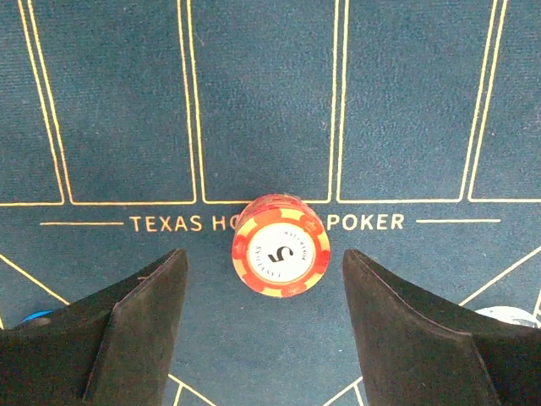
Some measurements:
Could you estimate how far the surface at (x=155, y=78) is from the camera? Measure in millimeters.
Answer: The camera is 154 mm from the surface at (x=155, y=78).
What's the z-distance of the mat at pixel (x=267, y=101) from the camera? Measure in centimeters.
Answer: Close to 15.7 cm.
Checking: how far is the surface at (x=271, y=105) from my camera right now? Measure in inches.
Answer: 6.2 in, roughly.
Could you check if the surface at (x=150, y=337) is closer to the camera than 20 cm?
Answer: yes
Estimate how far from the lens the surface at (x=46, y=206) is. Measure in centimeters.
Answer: 17.3 cm from the camera.
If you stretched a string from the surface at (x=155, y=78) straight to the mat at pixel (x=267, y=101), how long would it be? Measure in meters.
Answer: Straight line: 0.048 m.
